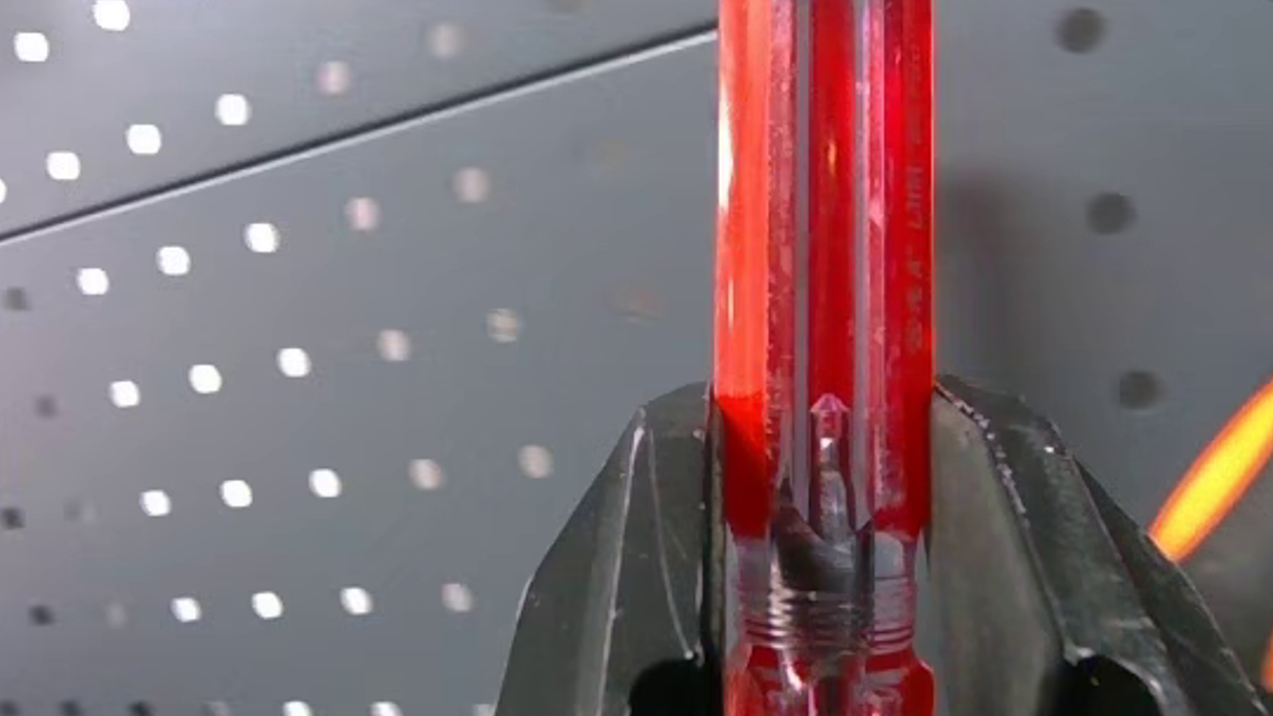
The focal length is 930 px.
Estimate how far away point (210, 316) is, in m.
0.178
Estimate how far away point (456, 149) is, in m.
0.155
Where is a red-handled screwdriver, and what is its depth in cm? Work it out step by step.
Pixel: (823, 375)
Edge pixels: (713, 387), (932, 387)
Apparent size = 932 − 713 = 219 px
True size ≈ 2.2 cm
Distance from the camera = focal length × true size ÷ apparent size = 930 × 2.2 ÷ 219 = 9.3 cm
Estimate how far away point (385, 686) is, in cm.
17.5
